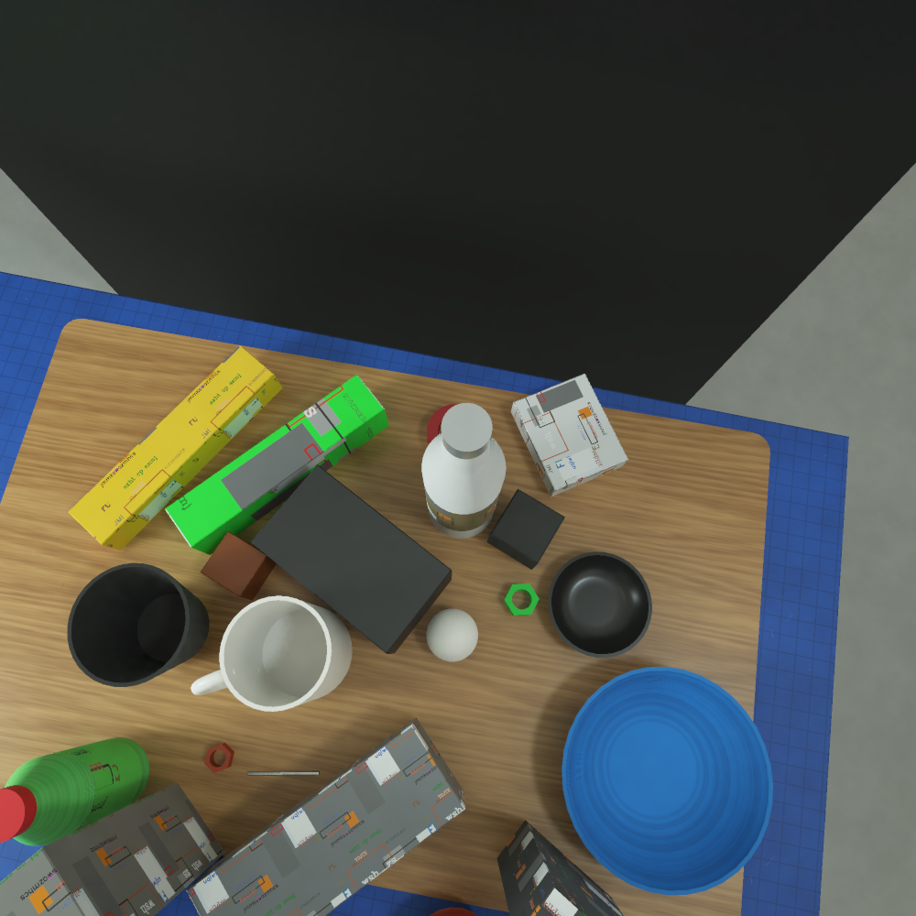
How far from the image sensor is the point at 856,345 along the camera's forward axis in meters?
1.453

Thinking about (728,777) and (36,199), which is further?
(36,199)

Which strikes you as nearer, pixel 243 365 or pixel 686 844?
pixel 686 844

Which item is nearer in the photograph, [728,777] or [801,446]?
[728,777]

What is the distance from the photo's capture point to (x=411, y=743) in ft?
1.707

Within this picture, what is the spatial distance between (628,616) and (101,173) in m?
0.891

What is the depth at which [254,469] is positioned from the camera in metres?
0.594

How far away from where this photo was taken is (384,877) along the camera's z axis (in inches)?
22.00

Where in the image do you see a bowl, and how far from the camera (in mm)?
(667, 780), 576 mm

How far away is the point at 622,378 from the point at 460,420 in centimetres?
89.5

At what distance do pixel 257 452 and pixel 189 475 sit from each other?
0.081 m

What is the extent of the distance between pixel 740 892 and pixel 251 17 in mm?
861

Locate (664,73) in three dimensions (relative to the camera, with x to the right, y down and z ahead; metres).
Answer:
(0.181, -0.337, 0.622)

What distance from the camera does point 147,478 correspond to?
604 millimetres

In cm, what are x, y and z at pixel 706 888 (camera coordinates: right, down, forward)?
(18.2, 31.6, 52.0)

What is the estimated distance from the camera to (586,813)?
1.803 feet

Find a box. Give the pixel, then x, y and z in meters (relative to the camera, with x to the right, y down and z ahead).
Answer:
(337,834), at (-0.086, 0.268, 0.504)

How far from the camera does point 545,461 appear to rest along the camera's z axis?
620mm

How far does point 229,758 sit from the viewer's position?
571 millimetres
